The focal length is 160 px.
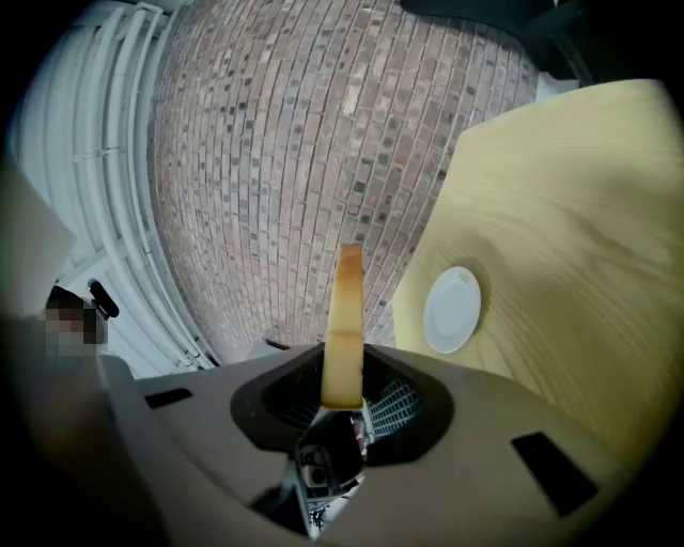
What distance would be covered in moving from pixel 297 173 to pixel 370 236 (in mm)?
426

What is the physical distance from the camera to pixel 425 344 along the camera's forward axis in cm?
31.3

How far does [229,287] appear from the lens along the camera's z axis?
1.10 meters

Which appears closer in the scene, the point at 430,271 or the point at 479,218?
the point at 479,218

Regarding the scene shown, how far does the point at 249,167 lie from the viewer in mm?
621

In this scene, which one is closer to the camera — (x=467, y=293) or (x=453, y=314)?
(x=467, y=293)

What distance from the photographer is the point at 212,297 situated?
4.049 ft

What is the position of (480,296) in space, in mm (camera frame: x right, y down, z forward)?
(206, 38, 197)

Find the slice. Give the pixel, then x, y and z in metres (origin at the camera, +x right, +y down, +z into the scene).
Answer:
(344, 322), at (0.001, 0.033, 0.102)

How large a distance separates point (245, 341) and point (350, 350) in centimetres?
197.7

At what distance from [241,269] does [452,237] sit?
3.729 feet

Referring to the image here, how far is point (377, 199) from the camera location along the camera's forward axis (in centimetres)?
63.1

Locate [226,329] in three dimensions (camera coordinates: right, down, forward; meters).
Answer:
(-1.304, 0.657, 1.519)

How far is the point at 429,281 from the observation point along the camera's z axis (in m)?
0.38

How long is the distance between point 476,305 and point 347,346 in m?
0.23

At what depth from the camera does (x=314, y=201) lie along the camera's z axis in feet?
2.21

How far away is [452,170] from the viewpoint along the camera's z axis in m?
0.36

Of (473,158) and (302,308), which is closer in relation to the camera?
(473,158)
